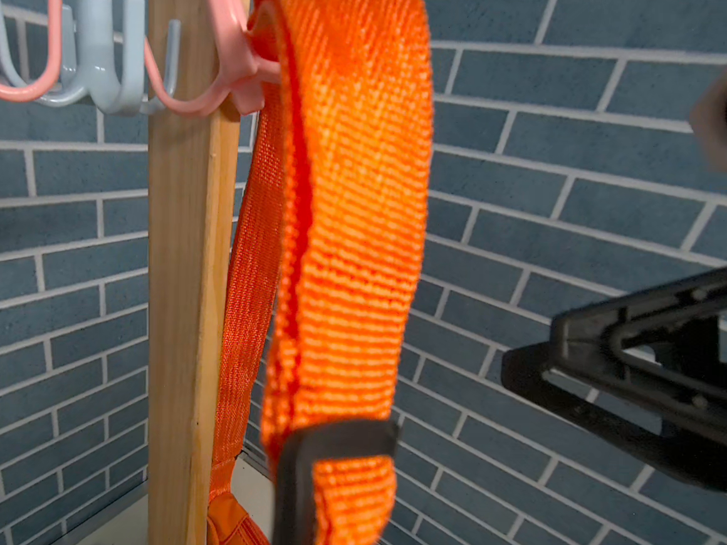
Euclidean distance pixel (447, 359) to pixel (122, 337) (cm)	38.3
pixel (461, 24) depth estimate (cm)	45.9
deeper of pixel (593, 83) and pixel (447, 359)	pixel (447, 359)
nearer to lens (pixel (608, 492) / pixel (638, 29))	pixel (638, 29)
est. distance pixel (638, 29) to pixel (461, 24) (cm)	13.3
